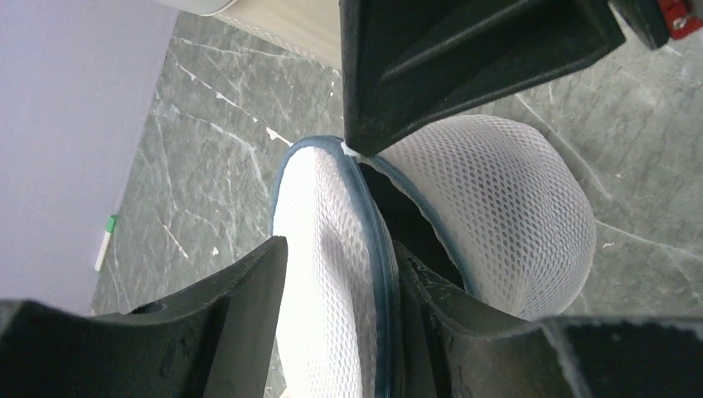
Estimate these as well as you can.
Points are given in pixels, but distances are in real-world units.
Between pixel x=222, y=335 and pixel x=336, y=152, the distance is 88 mm.
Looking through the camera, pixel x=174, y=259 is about 529 mm away.
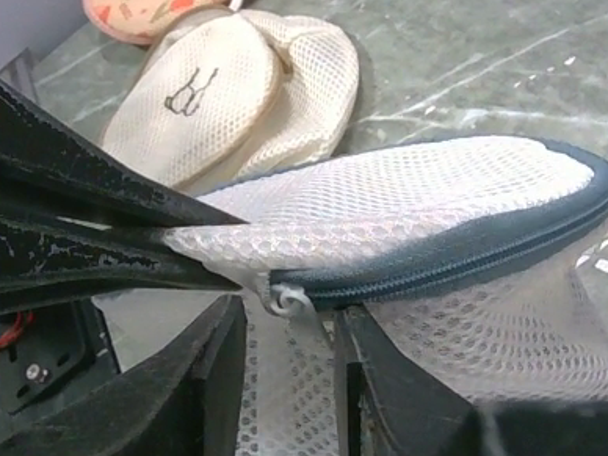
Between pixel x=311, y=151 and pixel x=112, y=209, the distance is 274 mm.
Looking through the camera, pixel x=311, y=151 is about 413 mm away.
